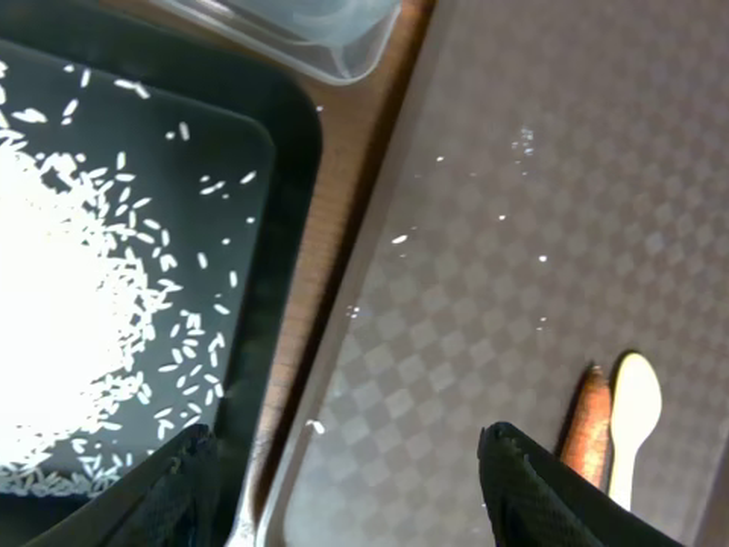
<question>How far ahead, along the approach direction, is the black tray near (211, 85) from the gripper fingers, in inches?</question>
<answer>Around 5.1 in to go.</answer>
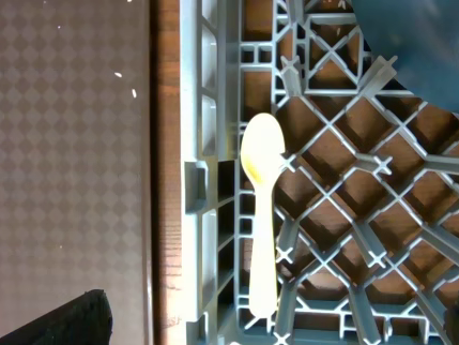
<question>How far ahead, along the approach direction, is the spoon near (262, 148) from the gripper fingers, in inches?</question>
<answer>Around 6.8 in to go.</answer>
